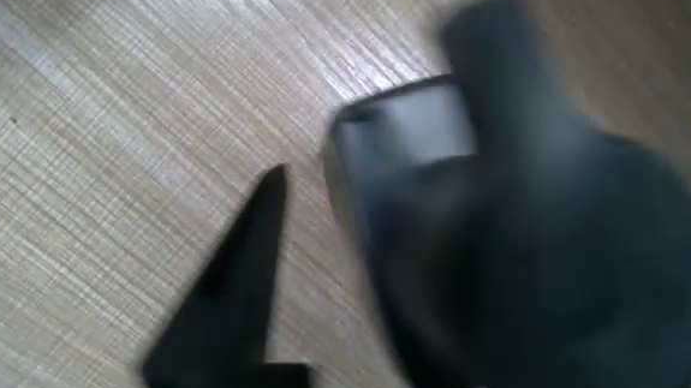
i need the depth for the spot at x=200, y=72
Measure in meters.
I'd estimate 0.169 m.
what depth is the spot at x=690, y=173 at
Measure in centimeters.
Its depth is about 21.5 cm.
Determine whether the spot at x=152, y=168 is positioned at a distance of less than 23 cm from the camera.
Yes
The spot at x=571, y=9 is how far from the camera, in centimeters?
Estimated at 19.4 cm.
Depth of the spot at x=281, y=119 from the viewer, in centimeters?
It's roughly 17.6 cm from the lens.
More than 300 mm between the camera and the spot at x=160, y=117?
No
